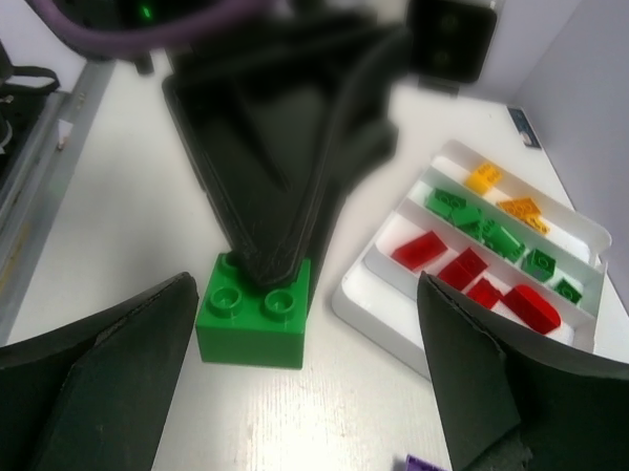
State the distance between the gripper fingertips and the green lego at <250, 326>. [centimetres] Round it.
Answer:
3 cm
